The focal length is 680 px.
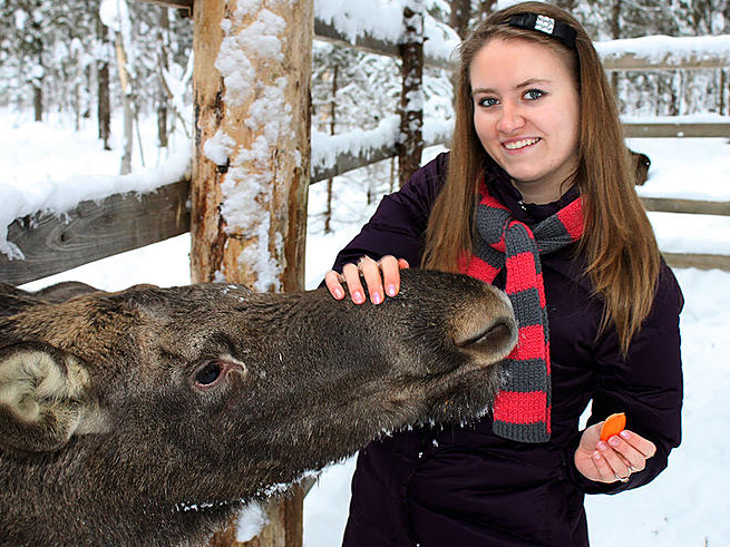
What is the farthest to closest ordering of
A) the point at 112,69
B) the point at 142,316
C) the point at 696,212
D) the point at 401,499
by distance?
the point at 112,69, the point at 696,212, the point at 401,499, the point at 142,316

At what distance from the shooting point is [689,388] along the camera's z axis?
5.39 metres

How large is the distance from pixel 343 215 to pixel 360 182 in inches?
35.6

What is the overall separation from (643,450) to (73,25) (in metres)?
36.2

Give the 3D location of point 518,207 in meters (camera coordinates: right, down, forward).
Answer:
(0.54, -0.23, 2.36)

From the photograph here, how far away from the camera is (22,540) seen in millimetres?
1903

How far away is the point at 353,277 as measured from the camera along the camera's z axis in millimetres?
2001

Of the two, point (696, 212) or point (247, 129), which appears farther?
point (696, 212)

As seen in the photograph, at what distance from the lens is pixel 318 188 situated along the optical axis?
17.8 meters

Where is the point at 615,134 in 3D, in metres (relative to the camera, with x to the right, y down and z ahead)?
(0.85, -0.47, 2.26)

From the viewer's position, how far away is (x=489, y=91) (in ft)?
7.47

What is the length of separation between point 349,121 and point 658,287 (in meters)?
16.2

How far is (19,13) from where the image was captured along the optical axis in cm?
3043

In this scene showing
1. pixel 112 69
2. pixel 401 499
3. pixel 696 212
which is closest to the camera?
pixel 401 499

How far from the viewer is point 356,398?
6.59 feet

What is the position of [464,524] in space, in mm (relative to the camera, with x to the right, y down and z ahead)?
(334, 842, 2246)

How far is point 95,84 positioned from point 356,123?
1170 inches

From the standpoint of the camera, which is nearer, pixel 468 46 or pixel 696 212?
pixel 468 46

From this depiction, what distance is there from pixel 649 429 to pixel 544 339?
440mm

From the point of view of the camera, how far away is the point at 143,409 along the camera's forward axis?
1901 millimetres

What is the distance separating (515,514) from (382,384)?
2.19ft

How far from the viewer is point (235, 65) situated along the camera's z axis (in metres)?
2.53

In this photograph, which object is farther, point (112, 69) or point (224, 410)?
point (112, 69)
